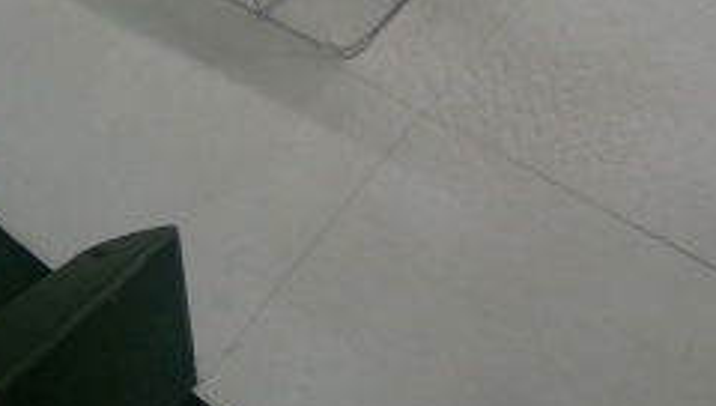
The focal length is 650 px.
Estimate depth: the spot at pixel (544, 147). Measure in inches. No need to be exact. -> 8
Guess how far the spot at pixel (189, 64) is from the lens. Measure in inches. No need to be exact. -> 10
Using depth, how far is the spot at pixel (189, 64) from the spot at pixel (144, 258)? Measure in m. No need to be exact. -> 0.17
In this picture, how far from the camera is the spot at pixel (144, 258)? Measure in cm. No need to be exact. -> 8
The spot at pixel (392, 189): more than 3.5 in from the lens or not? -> yes
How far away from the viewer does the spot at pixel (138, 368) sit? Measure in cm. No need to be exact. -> 8
